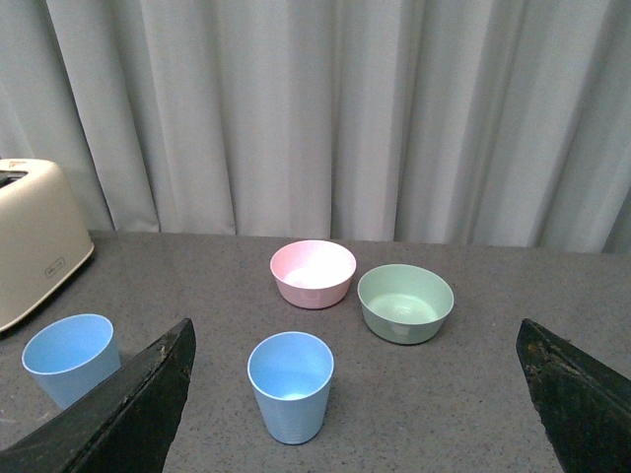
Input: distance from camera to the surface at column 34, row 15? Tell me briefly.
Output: The surface at column 34, row 15 sits about 53.2 centimetres away.
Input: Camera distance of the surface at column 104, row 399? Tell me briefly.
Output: About 7.1 centimetres from the camera.
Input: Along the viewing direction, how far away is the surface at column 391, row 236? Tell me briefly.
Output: That's 70.0 centimetres.
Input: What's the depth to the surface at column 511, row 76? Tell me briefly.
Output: It's 58.7 centimetres away.
